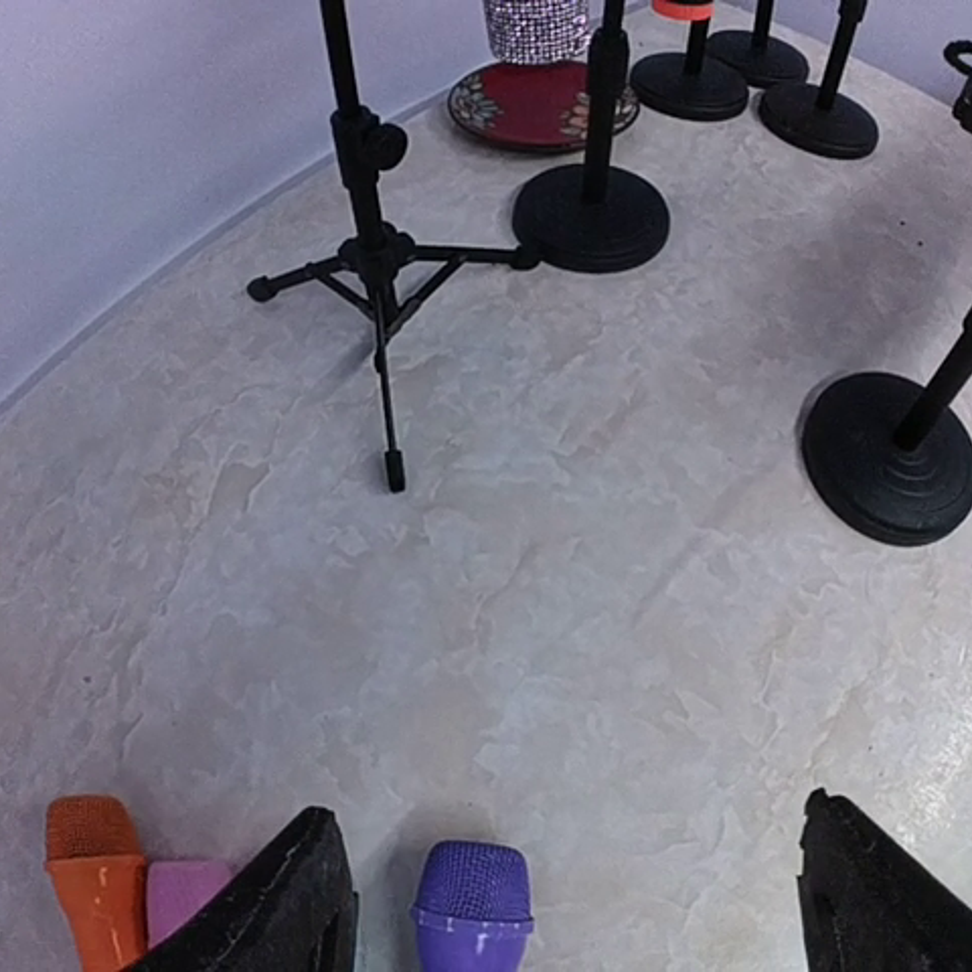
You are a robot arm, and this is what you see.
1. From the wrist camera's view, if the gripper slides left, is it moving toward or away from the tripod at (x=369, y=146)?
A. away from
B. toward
B. toward
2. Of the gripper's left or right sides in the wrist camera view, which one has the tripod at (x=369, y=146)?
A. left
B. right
A. left
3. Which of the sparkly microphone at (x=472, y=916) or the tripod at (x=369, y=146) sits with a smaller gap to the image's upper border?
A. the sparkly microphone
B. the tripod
B. the tripod
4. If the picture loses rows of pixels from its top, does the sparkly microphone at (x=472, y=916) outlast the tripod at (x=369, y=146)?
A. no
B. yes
B. yes
